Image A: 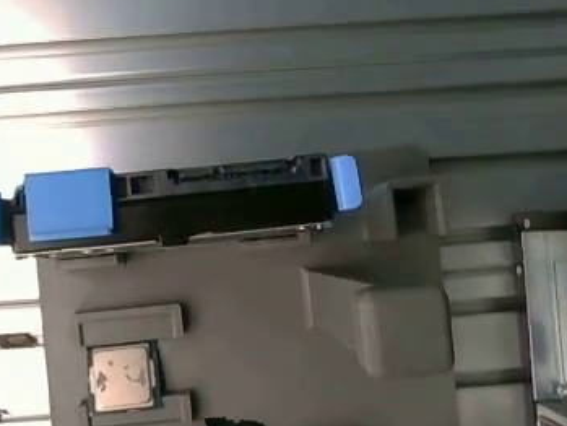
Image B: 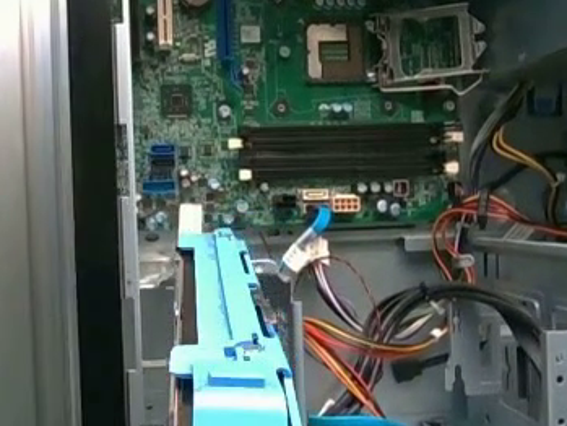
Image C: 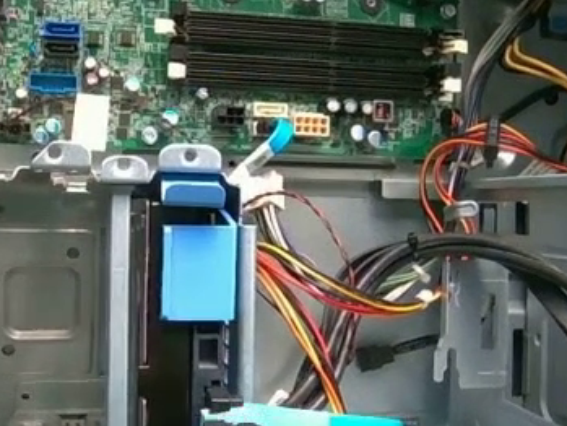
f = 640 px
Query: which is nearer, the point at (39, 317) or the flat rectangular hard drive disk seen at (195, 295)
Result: the flat rectangular hard drive disk seen at (195, 295)
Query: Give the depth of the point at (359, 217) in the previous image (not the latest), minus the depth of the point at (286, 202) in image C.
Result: 110 mm
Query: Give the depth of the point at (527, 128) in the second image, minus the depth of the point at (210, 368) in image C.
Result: 308 mm
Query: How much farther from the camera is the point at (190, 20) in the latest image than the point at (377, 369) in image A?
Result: 94 mm
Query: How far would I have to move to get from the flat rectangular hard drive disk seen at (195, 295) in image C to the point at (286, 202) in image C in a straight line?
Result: ~174 mm
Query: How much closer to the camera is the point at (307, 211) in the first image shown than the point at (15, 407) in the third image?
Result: 104 mm
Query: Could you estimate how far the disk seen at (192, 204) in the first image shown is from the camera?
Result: ~198 mm
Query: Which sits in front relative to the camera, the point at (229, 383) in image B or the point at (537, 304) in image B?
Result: the point at (229, 383) in image B
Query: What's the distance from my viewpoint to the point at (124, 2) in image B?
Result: ~276 mm
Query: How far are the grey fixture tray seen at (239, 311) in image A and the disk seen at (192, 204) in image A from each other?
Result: ~159 mm
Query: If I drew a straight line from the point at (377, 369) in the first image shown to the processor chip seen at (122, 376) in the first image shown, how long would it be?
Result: ~163 mm
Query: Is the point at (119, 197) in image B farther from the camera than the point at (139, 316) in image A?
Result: no
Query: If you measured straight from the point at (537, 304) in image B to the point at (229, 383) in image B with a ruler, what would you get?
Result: ~303 mm
